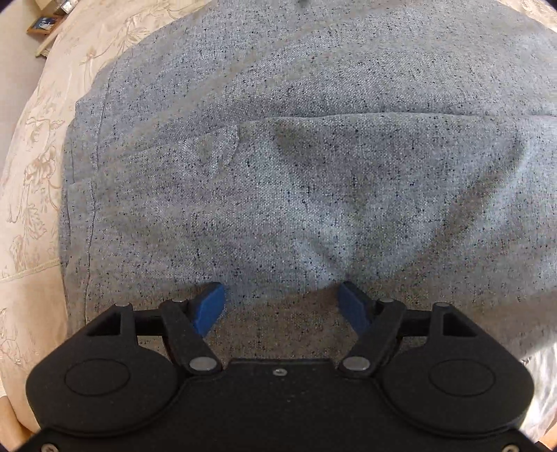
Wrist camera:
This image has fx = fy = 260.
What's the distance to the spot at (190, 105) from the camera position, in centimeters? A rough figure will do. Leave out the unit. 16
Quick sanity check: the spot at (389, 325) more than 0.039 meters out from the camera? Yep.
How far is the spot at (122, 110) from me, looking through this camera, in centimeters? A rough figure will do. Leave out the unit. 18
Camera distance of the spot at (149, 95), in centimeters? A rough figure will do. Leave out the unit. 17
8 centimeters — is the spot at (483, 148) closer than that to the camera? Nope.
